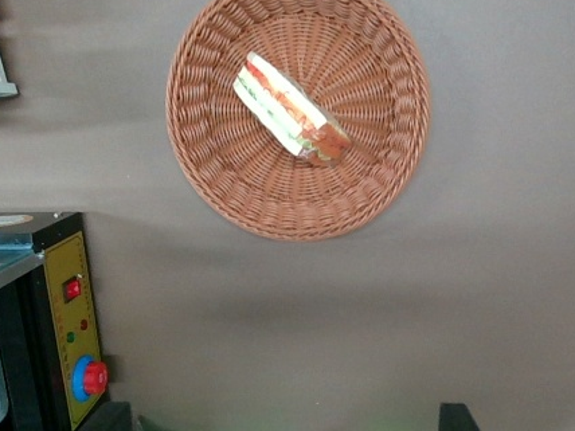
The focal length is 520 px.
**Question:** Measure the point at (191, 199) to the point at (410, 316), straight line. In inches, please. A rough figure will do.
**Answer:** 13 in

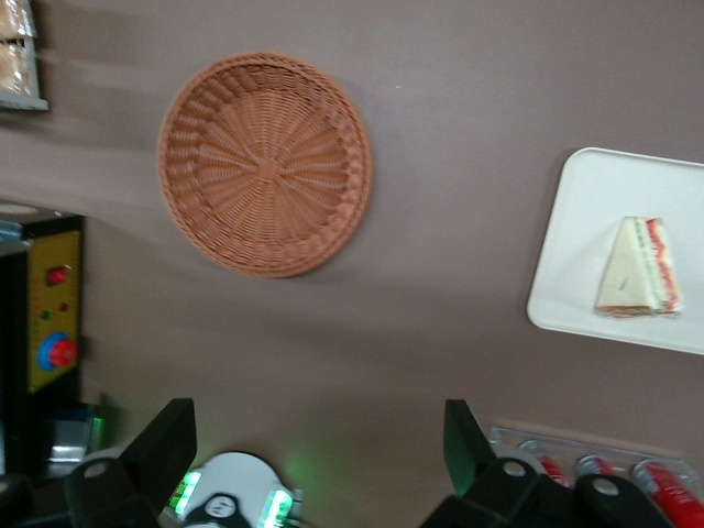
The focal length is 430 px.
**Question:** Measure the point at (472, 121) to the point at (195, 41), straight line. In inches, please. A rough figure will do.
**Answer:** 16 in

